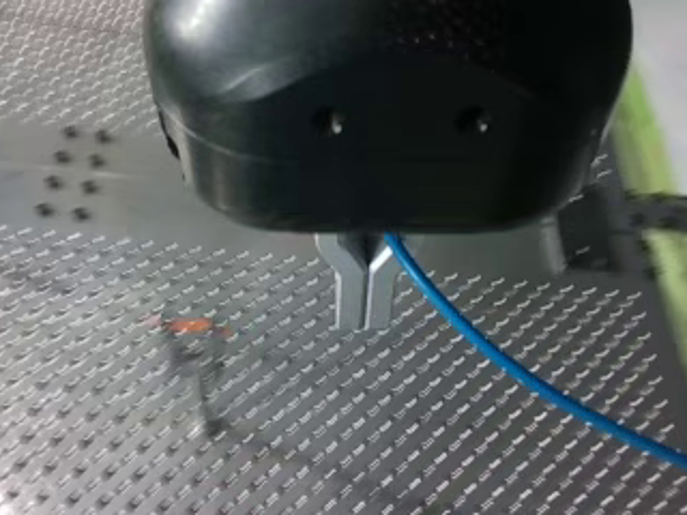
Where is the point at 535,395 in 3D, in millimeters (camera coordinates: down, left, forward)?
(107, -148, 512)

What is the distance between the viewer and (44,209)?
545 mm

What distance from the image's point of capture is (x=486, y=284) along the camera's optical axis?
1.856ft

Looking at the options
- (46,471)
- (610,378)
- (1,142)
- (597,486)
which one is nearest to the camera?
(46,471)

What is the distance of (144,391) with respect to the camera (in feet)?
1.55

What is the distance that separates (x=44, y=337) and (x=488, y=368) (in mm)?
344

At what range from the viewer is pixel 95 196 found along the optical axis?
1.842ft

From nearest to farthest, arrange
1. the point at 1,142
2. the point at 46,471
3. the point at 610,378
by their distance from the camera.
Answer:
1. the point at 46,471
2. the point at 610,378
3. the point at 1,142

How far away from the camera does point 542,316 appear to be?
0.56m

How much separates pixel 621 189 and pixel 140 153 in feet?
1.50

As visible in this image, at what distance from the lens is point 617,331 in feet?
1.82

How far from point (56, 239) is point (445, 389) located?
33.8 centimetres

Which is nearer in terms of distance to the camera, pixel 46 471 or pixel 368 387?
pixel 46 471

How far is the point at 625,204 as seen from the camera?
0.64 meters

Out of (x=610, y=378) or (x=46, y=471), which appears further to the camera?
(x=610, y=378)

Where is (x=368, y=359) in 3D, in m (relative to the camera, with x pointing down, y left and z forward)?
(0.080, -0.019, 0.511)

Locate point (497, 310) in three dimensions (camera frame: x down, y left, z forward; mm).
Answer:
(44, -128, 552)

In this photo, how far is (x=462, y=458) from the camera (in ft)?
1.57

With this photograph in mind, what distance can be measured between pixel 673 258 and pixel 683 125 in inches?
7.42

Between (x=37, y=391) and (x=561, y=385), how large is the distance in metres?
0.40

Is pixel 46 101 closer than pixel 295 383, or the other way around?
pixel 295 383

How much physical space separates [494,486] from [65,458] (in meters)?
0.30

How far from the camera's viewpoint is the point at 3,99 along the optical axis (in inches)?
23.88
